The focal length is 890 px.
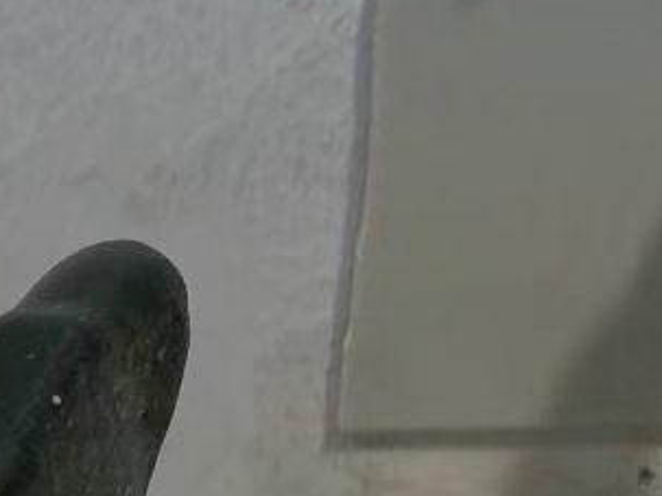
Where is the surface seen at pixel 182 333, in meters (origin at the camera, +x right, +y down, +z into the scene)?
(-0.017, 0.010, 0.103)

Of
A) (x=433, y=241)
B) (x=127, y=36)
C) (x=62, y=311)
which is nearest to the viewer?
(x=62, y=311)

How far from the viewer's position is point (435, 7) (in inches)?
7.86

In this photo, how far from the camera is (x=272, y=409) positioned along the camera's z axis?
0.229 m

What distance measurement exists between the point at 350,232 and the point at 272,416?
0.052 meters

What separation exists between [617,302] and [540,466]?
0.051 m

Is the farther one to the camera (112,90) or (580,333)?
(580,333)

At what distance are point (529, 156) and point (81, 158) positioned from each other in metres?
0.104

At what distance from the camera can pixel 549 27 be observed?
20.3 cm

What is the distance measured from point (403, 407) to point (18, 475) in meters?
0.176

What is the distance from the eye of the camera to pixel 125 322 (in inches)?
3.33

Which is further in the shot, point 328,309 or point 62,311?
point 328,309

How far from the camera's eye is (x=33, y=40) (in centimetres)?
19.4

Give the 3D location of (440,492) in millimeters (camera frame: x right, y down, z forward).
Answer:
(30, 67, 243)

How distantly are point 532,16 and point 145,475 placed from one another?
0.149m

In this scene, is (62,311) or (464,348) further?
(464,348)

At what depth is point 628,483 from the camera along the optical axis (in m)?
0.250

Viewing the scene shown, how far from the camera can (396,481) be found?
240mm

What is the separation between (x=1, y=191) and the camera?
8.02 inches

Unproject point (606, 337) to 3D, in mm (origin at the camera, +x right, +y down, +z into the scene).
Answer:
(73, 24, 232)

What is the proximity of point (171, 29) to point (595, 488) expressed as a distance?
0.551 feet

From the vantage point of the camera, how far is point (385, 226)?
21.6 centimetres

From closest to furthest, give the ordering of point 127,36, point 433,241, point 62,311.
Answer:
point 62,311 < point 127,36 < point 433,241
